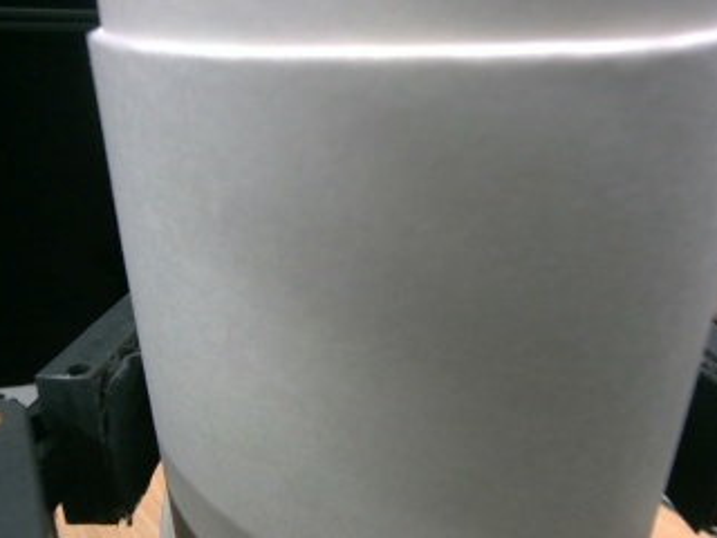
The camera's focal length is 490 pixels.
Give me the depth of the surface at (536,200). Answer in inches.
1.6 in
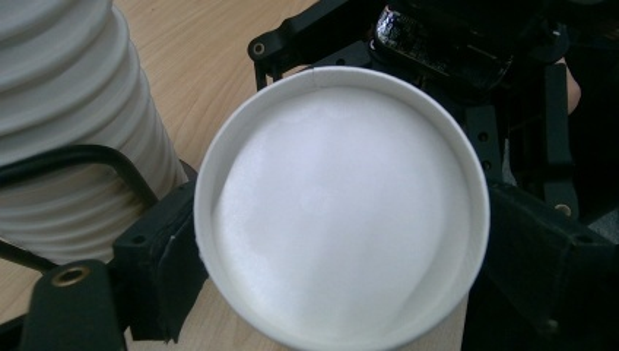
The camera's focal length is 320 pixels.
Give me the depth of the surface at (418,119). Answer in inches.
3.0 in
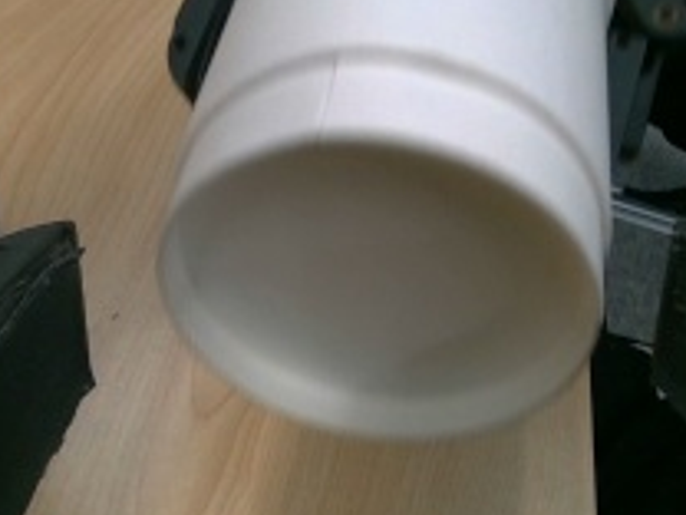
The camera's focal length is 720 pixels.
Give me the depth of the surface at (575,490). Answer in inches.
9.5 in
